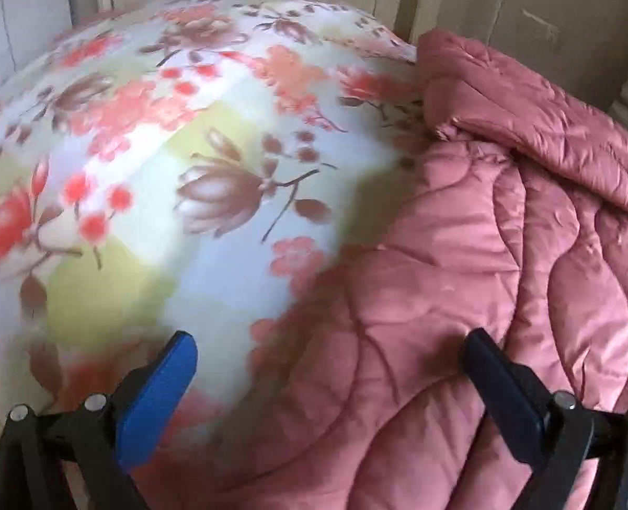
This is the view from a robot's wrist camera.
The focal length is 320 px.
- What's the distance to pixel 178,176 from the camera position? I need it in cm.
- 16.7 cm
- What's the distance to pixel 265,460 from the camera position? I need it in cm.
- 8.8 cm
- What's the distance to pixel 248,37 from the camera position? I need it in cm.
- 24.8 cm
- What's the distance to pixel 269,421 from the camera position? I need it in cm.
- 9.6 cm
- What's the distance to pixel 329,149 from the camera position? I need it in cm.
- 20.1 cm
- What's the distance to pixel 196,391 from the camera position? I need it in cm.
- 10.8 cm
